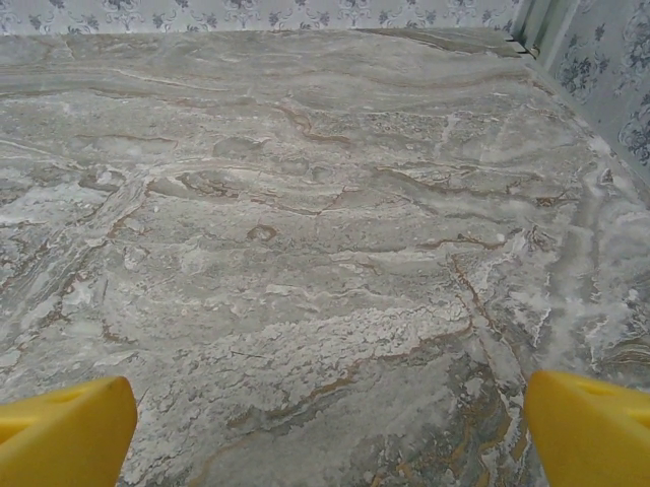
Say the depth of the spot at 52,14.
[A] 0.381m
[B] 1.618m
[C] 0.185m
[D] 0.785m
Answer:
[A] 0.381m
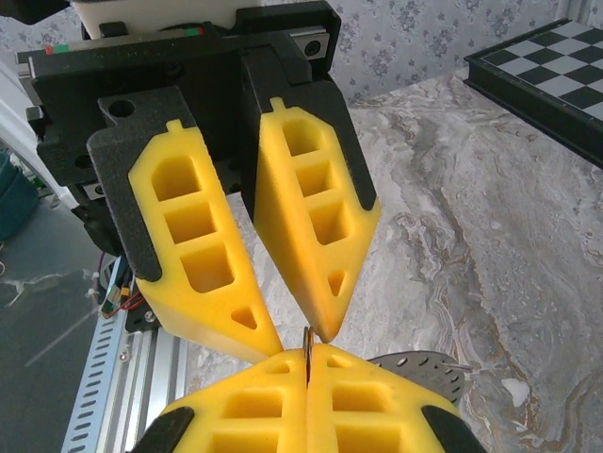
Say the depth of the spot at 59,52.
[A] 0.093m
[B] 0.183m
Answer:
[A] 0.093m
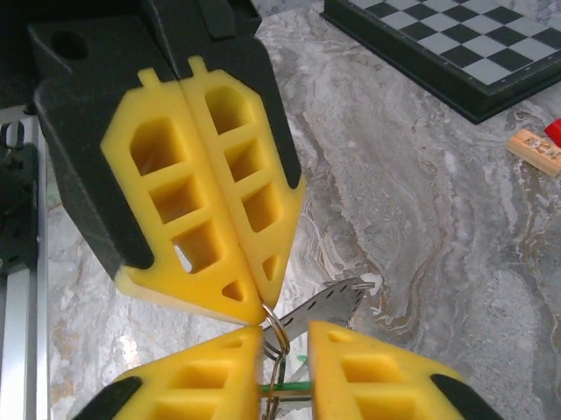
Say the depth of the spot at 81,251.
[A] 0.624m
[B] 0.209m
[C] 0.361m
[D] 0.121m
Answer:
[C] 0.361m
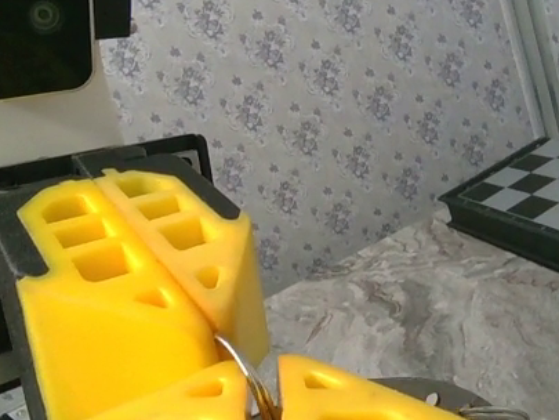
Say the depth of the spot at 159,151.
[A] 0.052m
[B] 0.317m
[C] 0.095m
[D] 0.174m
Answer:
[D] 0.174m
